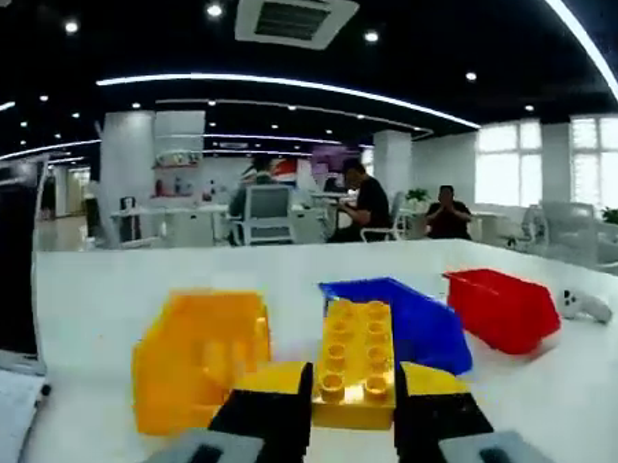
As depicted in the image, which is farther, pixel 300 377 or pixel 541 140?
pixel 541 140

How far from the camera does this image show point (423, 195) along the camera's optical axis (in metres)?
4.324

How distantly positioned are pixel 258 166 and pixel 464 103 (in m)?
3.755

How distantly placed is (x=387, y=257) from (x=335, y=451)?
2.380 ft

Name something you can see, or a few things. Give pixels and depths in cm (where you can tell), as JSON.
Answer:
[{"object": "yellow block", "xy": [353, 362], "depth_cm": 10.7}, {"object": "yellow bin", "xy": [199, 359]}]

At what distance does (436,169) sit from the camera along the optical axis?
5.544m

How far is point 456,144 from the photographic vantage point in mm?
5080

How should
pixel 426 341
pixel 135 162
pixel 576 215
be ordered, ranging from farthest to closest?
1. pixel 135 162
2. pixel 576 215
3. pixel 426 341

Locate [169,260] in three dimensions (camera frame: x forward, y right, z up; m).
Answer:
(0.750, -0.395, -0.080)

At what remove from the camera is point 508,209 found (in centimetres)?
415.5

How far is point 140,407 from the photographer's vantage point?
6.33 inches

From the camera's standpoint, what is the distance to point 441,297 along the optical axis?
20.48 inches

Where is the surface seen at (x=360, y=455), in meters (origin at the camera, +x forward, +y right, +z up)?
(0.174, 0.034, -0.175)

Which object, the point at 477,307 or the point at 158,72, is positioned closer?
the point at 477,307

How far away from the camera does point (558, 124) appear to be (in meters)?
3.198

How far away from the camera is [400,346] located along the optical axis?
0.326 metres

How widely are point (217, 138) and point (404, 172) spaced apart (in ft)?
12.755

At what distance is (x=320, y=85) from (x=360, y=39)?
3.681ft
